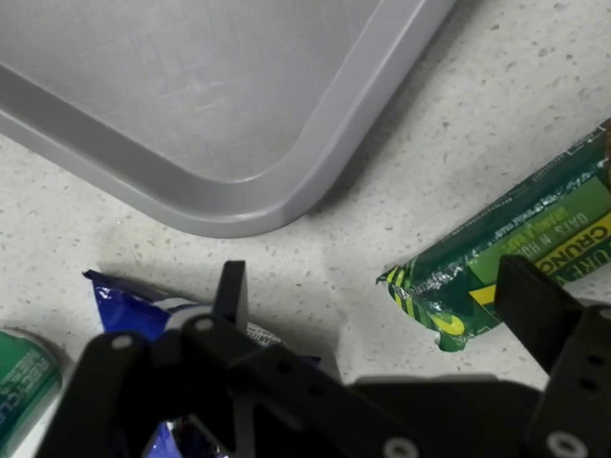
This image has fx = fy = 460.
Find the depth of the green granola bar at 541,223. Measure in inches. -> 6.7 inches
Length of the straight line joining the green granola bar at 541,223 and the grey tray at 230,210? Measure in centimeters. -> 11.8 centimeters
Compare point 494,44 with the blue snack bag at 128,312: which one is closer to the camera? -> Point 494,44
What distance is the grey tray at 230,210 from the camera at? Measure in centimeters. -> 19.3 centimeters
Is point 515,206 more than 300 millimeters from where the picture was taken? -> No
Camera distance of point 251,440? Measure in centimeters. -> 9.6 centimeters
